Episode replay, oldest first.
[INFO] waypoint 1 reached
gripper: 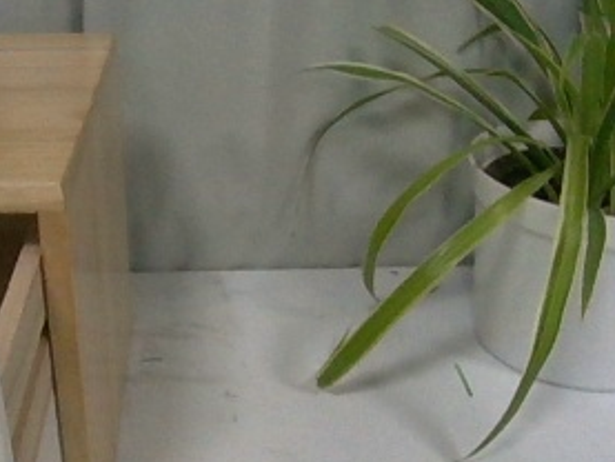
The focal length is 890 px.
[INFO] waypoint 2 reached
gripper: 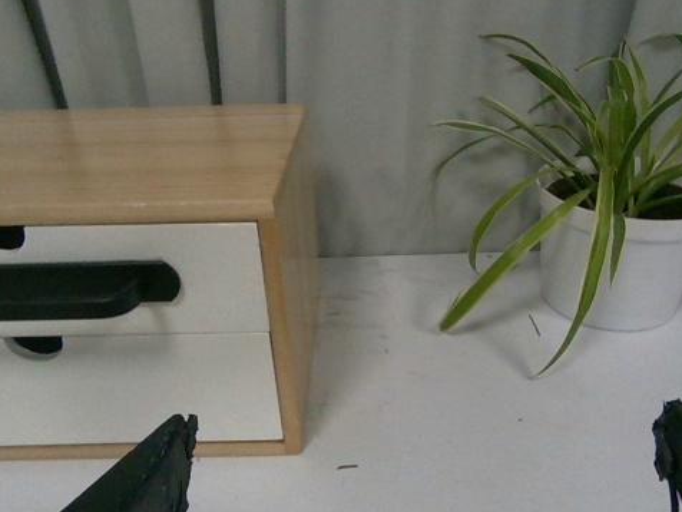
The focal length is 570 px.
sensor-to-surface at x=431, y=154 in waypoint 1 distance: 27 inches
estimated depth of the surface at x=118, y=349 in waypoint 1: 21 inches
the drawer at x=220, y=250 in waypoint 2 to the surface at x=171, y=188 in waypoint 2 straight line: 2 inches
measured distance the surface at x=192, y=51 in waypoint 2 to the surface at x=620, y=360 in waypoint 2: 20 inches
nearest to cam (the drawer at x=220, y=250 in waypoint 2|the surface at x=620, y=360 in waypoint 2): the drawer at x=220, y=250 in waypoint 2
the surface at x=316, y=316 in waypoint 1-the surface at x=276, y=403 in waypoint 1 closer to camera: the surface at x=276, y=403 in waypoint 1
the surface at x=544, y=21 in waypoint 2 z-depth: 23 inches
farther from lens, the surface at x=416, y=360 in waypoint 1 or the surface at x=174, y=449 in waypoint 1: the surface at x=416, y=360 in waypoint 1
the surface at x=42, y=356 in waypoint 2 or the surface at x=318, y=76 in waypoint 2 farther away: the surface at x=318, y=76 in waypoint 2
